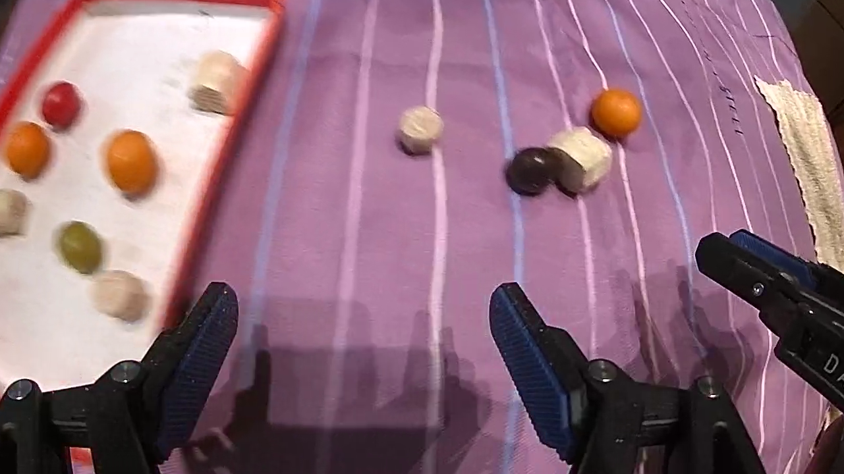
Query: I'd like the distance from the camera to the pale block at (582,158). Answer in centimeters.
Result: Approx. 19.3 centimeters
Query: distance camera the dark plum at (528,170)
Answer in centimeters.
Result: Approx. 20.1 centimeters
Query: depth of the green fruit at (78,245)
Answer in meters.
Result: Approx. 0.170 meters
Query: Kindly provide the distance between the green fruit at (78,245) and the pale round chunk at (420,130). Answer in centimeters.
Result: Approx. 19.2 centimeters
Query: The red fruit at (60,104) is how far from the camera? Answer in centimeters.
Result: Approx. 21.0 centimeters
